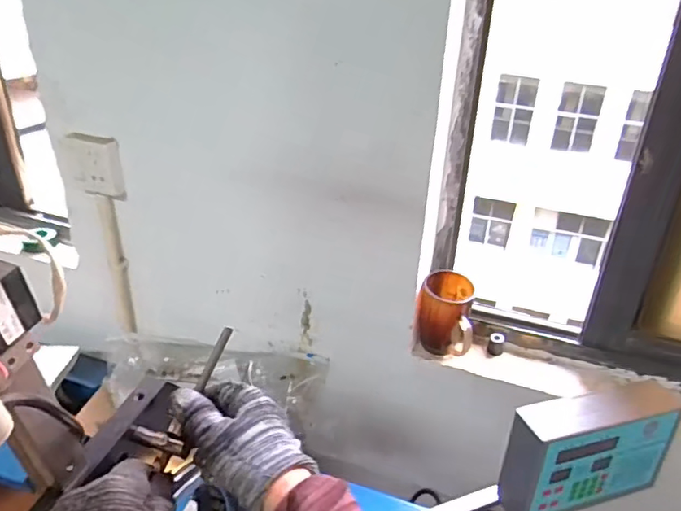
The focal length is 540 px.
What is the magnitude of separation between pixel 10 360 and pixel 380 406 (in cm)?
77.7

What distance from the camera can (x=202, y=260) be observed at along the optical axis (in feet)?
3.212

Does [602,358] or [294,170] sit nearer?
[602,358]

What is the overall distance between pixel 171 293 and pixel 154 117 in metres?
0.306

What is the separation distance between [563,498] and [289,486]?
1.550ft

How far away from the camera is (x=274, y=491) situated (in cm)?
35.6

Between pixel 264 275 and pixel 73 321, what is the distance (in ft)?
1.321

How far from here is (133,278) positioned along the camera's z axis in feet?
3.292

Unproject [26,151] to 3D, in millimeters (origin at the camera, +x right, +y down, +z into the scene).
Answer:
(-665, -220, 1200)

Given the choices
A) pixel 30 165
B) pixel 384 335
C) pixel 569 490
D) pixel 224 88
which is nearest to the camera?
pixel 569 490

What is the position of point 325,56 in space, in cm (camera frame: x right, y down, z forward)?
(-2.4, -31.5, 86.5)

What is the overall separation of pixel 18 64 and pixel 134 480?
3.470 ft

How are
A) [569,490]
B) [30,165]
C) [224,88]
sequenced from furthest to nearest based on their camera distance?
1. [30,165]
2. [224,88]
3. [569,490]

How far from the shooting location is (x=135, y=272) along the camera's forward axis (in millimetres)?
996

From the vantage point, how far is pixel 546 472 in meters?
0.637

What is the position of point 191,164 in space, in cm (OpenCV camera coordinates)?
(-25.1, -15.4, 93.9)

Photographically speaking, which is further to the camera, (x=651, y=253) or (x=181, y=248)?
(x=181, y=248)

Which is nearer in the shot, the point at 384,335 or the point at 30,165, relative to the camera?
the point at 384,335

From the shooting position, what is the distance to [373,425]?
1009 millimetres

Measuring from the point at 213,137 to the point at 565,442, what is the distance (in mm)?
702

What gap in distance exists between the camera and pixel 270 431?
387 mm

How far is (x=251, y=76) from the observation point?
35.07 inches

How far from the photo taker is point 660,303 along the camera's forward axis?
761mm
